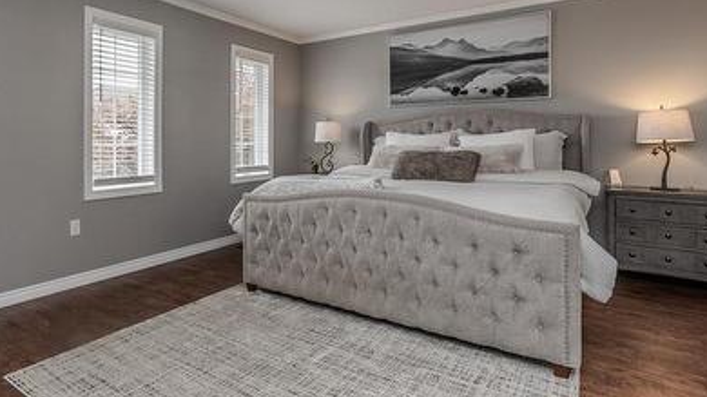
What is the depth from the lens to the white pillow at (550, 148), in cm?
370.1
